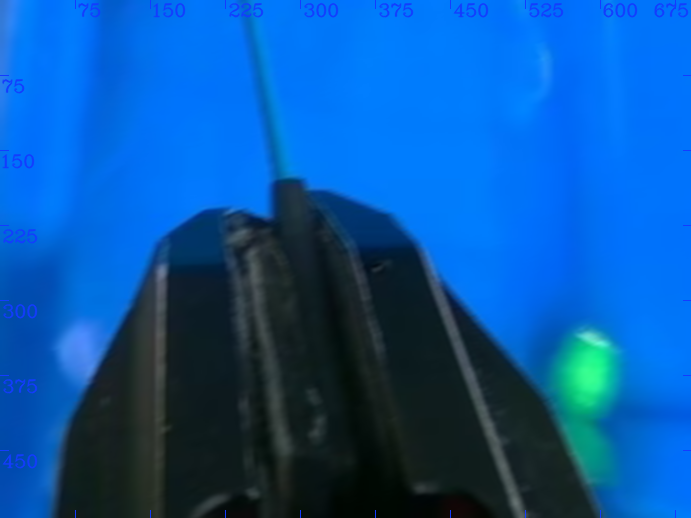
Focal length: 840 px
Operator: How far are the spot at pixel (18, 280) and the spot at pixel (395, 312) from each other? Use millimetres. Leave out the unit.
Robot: 59
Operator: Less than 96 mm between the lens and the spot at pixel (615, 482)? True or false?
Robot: False.
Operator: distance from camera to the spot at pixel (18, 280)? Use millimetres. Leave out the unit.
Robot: 105
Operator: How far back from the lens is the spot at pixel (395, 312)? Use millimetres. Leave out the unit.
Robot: 68
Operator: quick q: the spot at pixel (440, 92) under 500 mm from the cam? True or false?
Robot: True.
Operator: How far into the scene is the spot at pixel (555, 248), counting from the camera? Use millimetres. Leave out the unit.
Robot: 227
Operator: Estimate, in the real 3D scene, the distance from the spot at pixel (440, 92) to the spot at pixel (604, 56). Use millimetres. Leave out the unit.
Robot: 50
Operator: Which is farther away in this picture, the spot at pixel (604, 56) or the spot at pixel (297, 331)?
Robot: spot at pixel (604, 56)
